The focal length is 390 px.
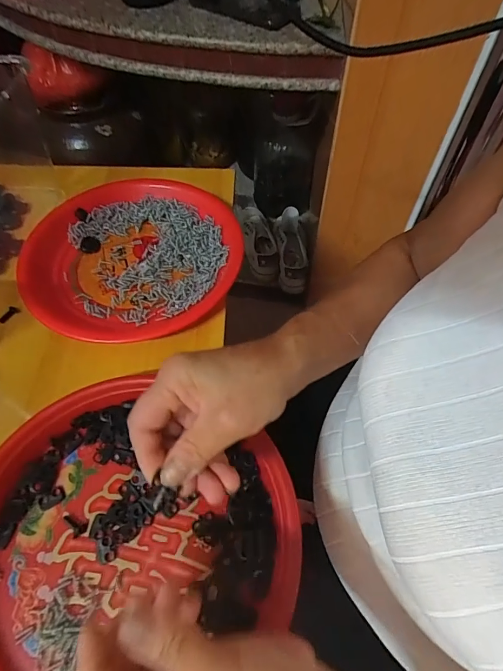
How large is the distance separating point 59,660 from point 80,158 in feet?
3.404

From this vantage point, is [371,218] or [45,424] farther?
[371,218]

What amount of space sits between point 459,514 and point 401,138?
1.914ft

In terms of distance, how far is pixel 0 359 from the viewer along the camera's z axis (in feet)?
1.257

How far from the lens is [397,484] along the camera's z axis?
0.676 ft

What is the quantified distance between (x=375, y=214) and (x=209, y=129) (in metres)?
0.631

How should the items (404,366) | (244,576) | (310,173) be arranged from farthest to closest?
(310,173) > (244,576) > (404,366)

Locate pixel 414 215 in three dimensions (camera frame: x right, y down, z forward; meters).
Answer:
(0.311, -0.229, 0.720)

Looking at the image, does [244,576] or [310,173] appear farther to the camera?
[310,173]

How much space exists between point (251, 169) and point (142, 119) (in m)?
0.429

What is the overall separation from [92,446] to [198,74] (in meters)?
0.552

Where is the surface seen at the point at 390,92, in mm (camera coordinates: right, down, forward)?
(184, -323, 498)

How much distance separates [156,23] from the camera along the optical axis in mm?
551

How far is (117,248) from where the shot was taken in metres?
0.440

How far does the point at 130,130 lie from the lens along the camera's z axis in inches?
41.61

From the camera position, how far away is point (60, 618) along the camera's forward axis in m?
0.268

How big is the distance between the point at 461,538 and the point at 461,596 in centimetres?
2.3

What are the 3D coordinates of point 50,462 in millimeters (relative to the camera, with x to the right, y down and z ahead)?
(-163, 103, 321)

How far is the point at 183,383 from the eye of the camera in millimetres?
229

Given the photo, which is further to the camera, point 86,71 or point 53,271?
point 86,71

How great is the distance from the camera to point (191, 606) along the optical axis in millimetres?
225

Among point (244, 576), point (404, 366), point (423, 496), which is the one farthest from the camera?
point (244, 576)

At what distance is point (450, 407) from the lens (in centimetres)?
19.3
